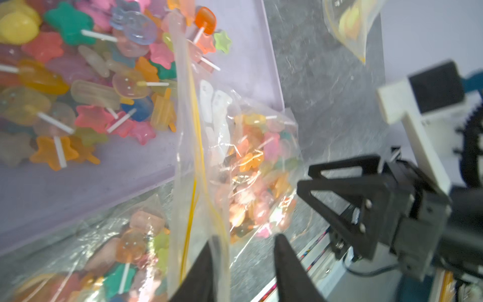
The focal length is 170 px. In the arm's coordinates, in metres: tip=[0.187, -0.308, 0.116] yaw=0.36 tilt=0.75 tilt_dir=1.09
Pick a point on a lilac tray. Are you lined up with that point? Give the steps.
Lilac tray: pixel (46, 198)
Spot straight below the gripper: (190, 202)
Offset right in the picture ≈ -0.100 m
Offset up in the picture ≈ 0.018 m
Picture right, in the arm's axes = (cos(yaw), sin(yaw)) = (cos(0.36), sin(0.36)) = (0.936, 0.352)
Picture up, in the arm's axes = (-sin(yaw), cos(yaw)) = (-0.352, 0.936)
Move = offset right · picture right + offset up · picture up = -0.100 · (0.936, 0.352) + 0.018 · (-0.352, 0.936) = (-0.100, -0.018) m
Goal = tip + move = (0.187, -0.308) + (-0.100, -0.018) = (0.087, -0.326) m
Length of the move = √((-0.100)² + (-0.018)²) = 0.102 m
Lined up (within 0.02 m)? 0.102 ≥ 0.02, so no
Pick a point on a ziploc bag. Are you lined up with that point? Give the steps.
Ziploc bag: pixel (349, 16)
Spot straight below the gripper: (190, 202)
Offset right in the picture ≈ 0.235 m
Offset up in the picture ≈ 0.247 m
Picture right, in the arm's axes = (cos(yaw), sin(yaw)) = (cos(0.36), sin(0.36)) = (0.936, 0.352)
Picture up, in the arm's axes = (-sin(yaw), cos(yaw)) = (-0.352, 0.936)
Move = offset right · picture right + offset up · picture up = 0.235 · (0.936, 0.352) + 0.247 · (-0.352, 0.936) = (0.133, 0.314) m
Goal = tip + move = (0.187, -0.308) + (0.133, 0.314) = (0.320, 0.006) m
Length of the move = √(0.133² + 0.314²) = 0.341 m
Lined up (within 0.02 m)? 0.341 ≥ 0.02, so no
